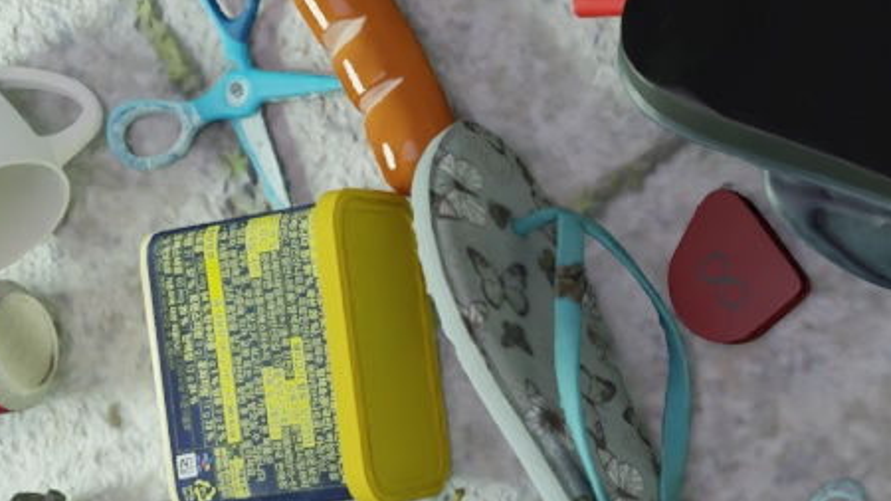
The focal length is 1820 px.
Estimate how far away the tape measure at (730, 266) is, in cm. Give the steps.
Endpoints: (697, 205), (785, 316)
Actual span ≈ 5.9 cm
Span in pixels = √((785 − 697)² + (316 − 205)²) = 142 px
Depth = focal length × actual span ÷ span in pixels = 1820 × 5.9 ÷ 142 = 75.6 cm
